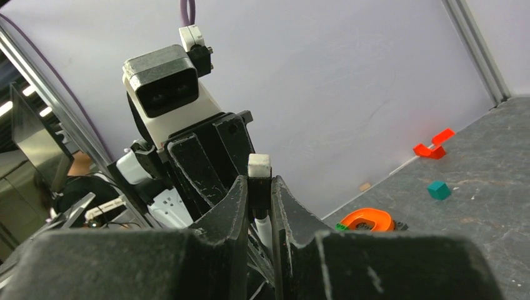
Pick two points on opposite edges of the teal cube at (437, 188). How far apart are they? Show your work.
True span ≈ 3.7 cm
Endpoints: (433, 182), (444, 199)
Span in the image = √((444 - 433)² + (199 - 182)²) = 20 px
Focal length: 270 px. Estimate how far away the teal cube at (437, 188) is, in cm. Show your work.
Depth = focal length · true span / span in the image = 270 · 3.7 / 20 = 50.0 cm
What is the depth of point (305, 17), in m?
0.70
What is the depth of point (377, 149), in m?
0.78
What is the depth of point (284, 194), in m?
0.11
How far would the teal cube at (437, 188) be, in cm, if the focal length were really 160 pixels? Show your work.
Depth = focal length · true span / span in the image = 160 · 3.7 / 20 = 29.6 cm
